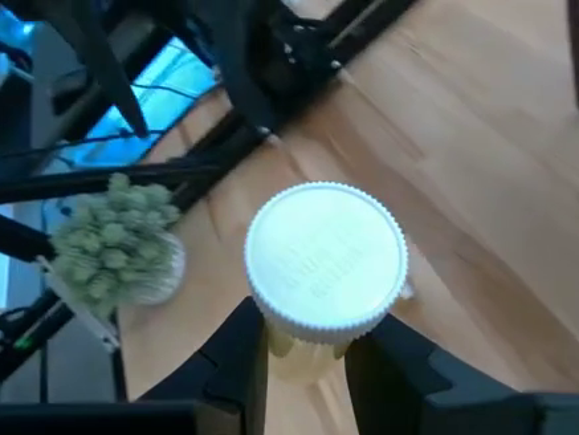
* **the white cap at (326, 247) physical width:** 2.6 centimetres
